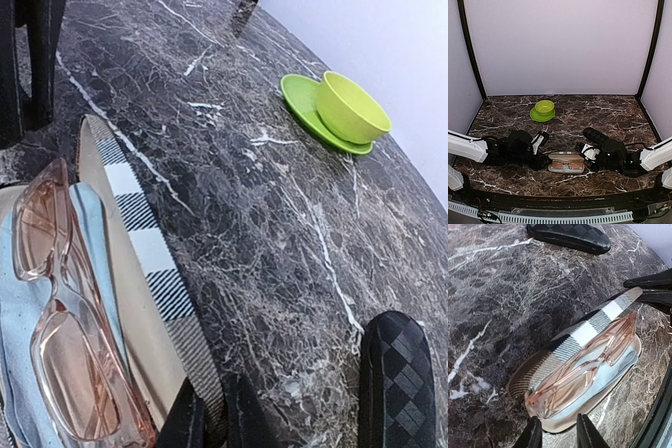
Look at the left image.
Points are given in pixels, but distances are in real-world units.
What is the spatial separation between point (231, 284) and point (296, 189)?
0.422ft

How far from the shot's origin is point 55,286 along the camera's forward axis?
0.123 meters

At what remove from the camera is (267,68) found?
0.430m

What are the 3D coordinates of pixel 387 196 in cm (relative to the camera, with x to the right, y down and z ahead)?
(21.1, -3.5, 37.7)

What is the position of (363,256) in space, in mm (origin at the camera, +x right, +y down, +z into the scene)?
(133, 31, 285)

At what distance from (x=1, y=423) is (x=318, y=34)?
76.6 centimetres

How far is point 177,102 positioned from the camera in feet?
0.951

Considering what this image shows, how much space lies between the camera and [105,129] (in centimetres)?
12.4

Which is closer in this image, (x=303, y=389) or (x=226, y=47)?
(x=303, y=389)

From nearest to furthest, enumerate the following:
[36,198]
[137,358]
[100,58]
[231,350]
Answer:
[137,358]
[36,198]
[231,350]
[100,58]

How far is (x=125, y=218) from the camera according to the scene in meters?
0.101

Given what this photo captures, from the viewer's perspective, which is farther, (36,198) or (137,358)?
(36,198)

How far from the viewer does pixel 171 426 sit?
0.208ft

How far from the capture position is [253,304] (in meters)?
0.206

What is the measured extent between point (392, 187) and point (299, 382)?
12.57 inches

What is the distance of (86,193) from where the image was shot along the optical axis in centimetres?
13.7

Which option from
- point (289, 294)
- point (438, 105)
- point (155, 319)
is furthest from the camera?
point (438, 105)

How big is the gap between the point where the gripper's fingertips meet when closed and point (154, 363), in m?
0.026

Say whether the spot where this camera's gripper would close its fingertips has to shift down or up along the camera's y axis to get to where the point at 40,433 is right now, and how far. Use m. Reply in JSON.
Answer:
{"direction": "down", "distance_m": 0.034}

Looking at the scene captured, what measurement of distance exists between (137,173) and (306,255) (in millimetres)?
146

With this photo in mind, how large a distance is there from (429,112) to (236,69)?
360 millimetres

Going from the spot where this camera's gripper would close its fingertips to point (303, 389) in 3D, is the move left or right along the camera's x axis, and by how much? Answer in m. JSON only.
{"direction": "right", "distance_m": 0.055}

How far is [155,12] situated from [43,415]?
49.6cm

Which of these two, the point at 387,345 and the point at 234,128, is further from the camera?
the point at 234,128

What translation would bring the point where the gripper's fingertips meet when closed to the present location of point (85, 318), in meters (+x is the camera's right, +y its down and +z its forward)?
(-0.054, -0.013, 0.026)

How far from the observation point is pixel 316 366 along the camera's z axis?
200mm

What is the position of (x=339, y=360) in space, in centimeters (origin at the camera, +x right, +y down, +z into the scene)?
(8.5, 10.0, 21.0)
